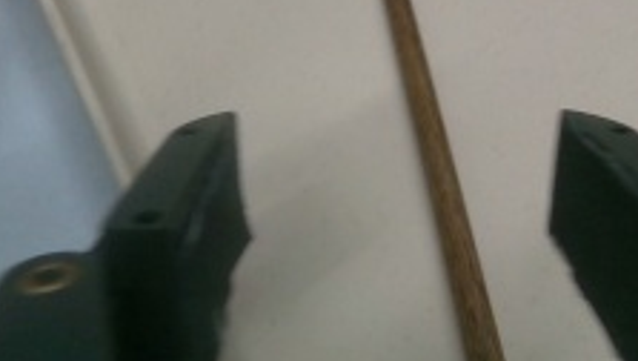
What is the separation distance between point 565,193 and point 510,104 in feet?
0.221

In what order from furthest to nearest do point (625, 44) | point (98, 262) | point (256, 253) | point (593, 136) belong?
point (625, 44) → point (256, 253) → point (593, 136) → point (98, 262)

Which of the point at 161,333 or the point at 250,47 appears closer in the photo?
the point at 161,333

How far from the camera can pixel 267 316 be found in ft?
0.423

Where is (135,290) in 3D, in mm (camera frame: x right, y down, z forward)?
(-20, 12, 70)

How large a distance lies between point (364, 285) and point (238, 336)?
0.028 m

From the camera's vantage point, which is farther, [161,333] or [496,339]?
[496,339]

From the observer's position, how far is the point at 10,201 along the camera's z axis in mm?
129

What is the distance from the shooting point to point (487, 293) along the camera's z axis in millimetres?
139

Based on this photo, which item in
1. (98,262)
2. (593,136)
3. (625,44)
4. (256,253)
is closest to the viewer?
(98,262)

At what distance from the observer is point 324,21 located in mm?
156

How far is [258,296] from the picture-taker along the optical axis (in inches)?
5.11

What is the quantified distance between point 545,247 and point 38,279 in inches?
4.51

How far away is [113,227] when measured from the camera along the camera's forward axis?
69mm

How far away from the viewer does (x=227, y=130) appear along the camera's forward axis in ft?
0.310

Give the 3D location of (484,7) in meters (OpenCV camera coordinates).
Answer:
(0.046, -0.048, 0.168)

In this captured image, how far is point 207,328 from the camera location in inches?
3.13

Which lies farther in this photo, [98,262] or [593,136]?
[593,136]

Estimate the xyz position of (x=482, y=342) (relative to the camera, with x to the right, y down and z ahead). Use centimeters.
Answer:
(3.5, 3.4, 13.5)

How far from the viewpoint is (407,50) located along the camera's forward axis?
15.7 centimetres

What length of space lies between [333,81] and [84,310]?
99 millimetres

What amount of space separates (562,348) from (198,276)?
0.317 feet

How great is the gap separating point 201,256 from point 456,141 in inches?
3.57
